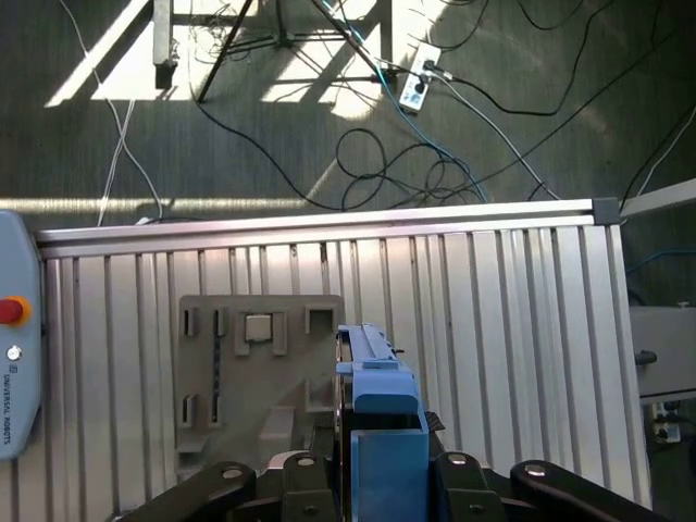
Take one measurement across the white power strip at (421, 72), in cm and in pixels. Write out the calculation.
Real size ≈ 24.1 cm
Edge pixels: (408, 110), (431, 46)
Size in the image = √((431 − 408)² + (110 − 46)²) = 68 px
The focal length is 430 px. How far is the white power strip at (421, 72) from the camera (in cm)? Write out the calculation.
Distance from the camera = focal length × real size ÷ size in the image = 430 × 24.1 ÷ 68 = 152.4 cm
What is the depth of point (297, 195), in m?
1.427
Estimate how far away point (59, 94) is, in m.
1.403
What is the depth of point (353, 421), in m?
0.127
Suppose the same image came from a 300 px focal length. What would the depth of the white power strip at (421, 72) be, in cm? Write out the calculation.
Distance from the camera = focal length × real size ÷ size in the image = 300 × 24.1 ÷ 68 = 106.3 cm
